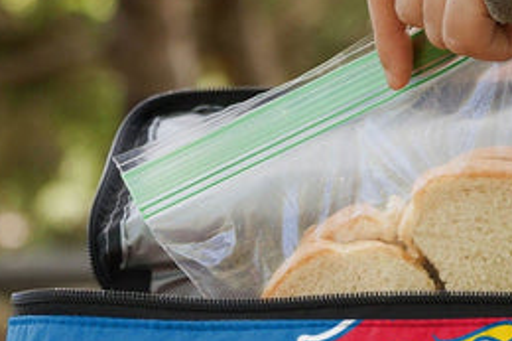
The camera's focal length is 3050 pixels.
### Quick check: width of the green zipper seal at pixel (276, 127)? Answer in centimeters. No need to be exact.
2 centimeters.

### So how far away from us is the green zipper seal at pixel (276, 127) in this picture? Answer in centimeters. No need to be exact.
107 centimeters.

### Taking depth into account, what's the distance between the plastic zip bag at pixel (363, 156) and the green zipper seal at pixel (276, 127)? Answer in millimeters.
35 millimeters.

